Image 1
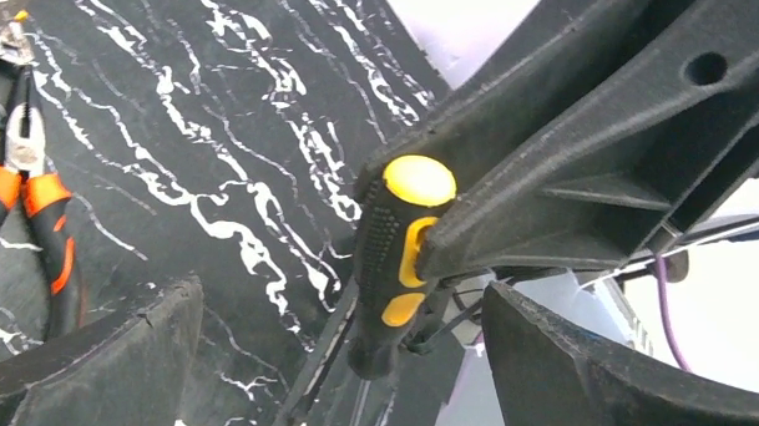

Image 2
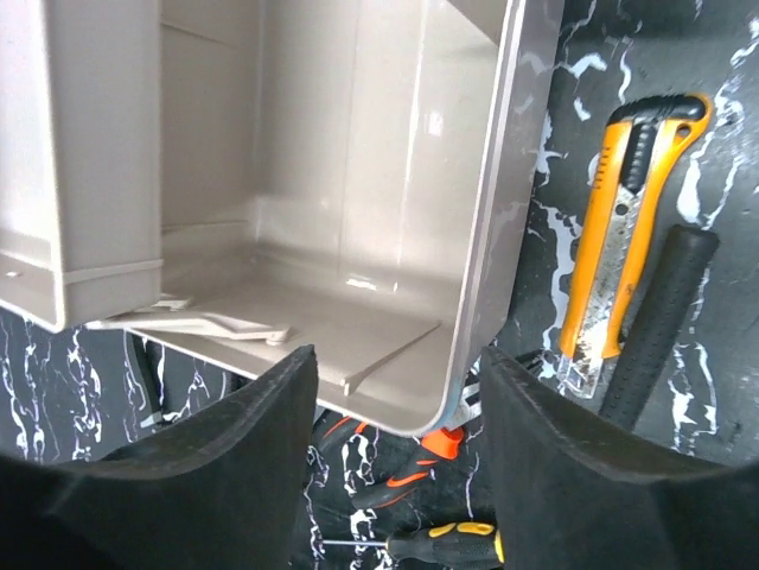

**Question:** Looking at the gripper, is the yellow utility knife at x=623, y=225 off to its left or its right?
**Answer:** Right.

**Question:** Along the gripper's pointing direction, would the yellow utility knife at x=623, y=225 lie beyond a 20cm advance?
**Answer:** No.

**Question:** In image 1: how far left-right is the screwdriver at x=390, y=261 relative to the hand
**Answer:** Right 1.3cm.

